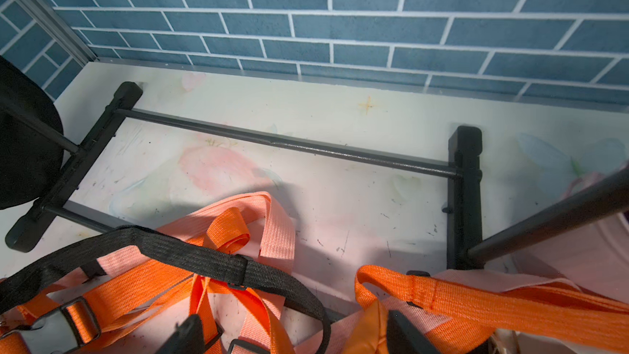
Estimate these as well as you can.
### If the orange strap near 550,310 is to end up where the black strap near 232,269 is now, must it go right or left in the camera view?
left

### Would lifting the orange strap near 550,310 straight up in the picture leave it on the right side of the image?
yes

